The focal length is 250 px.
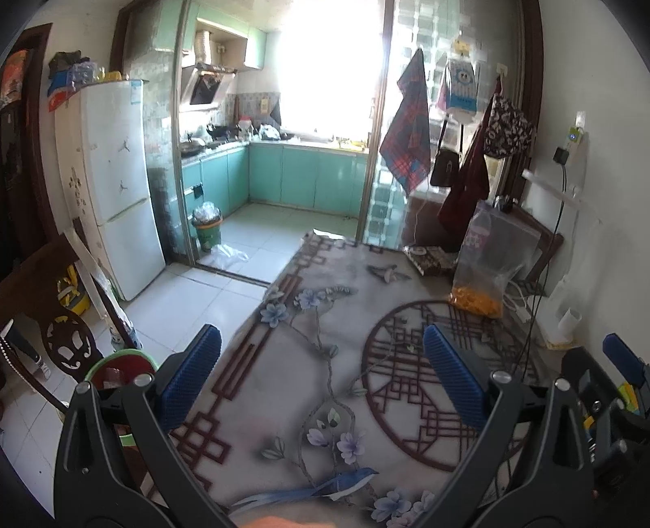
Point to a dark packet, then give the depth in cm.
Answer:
(433, 260), 68.8 cm

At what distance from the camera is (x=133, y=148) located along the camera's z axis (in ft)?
3.68

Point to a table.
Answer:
(309,366)

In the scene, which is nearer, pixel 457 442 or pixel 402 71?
pixel 457 442

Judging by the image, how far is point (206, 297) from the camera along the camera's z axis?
153.0cm

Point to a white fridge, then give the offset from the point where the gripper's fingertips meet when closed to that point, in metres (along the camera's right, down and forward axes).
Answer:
[118, 183], offset (-1.245, -0.470, 0.963)

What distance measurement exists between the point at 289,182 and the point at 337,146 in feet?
2.25

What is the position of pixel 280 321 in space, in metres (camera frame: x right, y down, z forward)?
(-0.086, 0.136, 0.493)

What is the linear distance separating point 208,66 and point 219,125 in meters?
0.97

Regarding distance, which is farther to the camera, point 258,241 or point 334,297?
point 258,241

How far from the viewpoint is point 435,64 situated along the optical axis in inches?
31.46

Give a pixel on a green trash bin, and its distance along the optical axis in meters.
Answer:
(208, 230), 1.882 meters

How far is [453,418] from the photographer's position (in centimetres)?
31.7

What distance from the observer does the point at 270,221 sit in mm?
2561

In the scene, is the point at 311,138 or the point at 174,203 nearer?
the point at 174,203

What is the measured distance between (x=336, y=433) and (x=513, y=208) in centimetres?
111.7

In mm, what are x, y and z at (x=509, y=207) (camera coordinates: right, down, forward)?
(854, -218, 897)

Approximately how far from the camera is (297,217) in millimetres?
2705

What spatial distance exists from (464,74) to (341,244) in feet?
2.99

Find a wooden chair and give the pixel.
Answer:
(61, 337)

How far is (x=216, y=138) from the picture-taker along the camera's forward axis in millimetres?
2319

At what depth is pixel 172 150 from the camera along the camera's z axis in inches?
52.54
